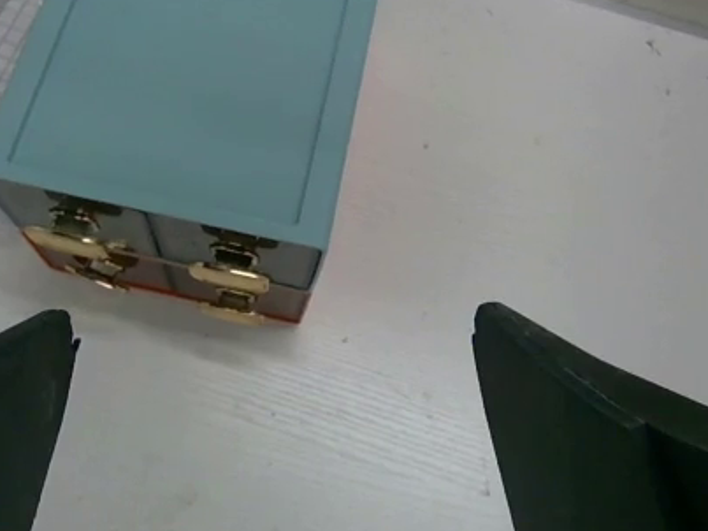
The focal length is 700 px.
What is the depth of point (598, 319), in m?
0.459
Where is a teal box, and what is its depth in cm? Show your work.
Location: (206, 34)
Edges: (30, 33), (356, 105)
Apparent span = sqrt((356 - 30)^2 + (105 - 33)^2) = 334 px
Actual span: about 16.1 cm
Depth = focal length * actual span / apparent span = 700 * 16.1 / 334 = 33.7 cm
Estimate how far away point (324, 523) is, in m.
0.401
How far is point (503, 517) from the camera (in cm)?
40.9
